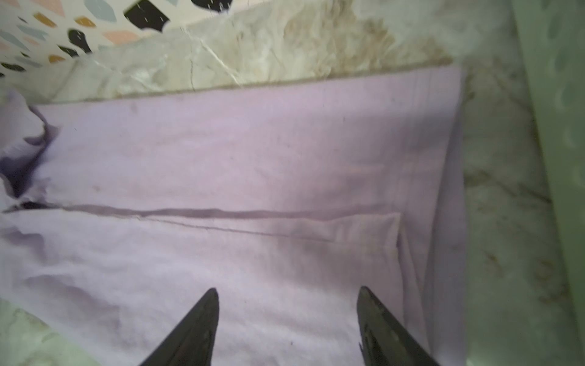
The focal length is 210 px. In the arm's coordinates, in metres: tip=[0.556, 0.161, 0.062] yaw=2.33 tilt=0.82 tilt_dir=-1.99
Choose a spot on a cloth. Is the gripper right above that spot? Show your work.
Cloth: pixel (291, 159)
Where the gripper would land: (307, 284)
Gap right in the picture: about -0.008 m
Gap up in the picture: about 0.077 m
Picture right, in the arm's axes = (cos(yaw), sin(yaw)) = (cos(2.33), sin(2.33)) = (-0.688, 0.725)
Picture up, in the arm's axes = (-sin(yaw), cos(yaw)) = (-0.725, -0.688)
Move = gap right * picture right + gap up * picture up = -0.008 * (-0.688, 0.725) + 0.077 * (-0.725, -0.688) = (-0.050, -0.059) m
Target = tip + move = (0.556, 0.161) + (-0.050, -0.059) = (0.506, 0.102) m
Distance to move = sqrt((-0.050)^2 + (-0.059)^2) = 0.077 m
Lined up (within 0.02 m)? 0.077 >= 0.02, so no
